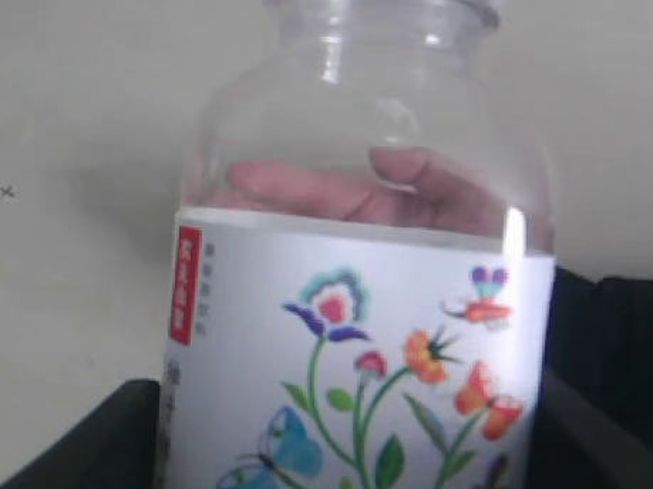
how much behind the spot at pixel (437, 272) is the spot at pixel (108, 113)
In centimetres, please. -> 31.3 centimeters
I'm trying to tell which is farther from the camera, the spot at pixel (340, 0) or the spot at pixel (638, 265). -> the spot at pixel (638, 265)
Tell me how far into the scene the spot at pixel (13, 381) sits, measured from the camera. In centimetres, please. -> 39.1 centimeters
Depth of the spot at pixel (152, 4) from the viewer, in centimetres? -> 40.5 centimeters
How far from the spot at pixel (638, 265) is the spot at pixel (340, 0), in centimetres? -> 32.1 centimeters
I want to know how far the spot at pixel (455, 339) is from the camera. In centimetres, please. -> 8.9 centimeters
